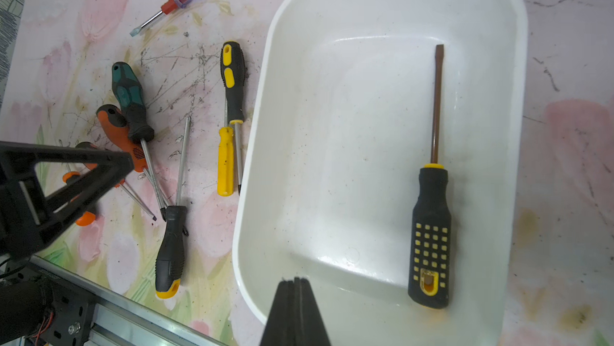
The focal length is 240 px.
Input: Suppose the frame gets spun around a half turn. Would the black-and-yellow screwdriver at pixel [428, 281] then be to the right or left of the orange screwdriver at pixel [136, 198]?
Output: left
Input: If the arm is centered on the orange screwdriver at pixel [136, 198] and needs to be centered on the black-and-yellow screwdriver at pixel [428, 281], does it move right or left in the camera view?
Output: right
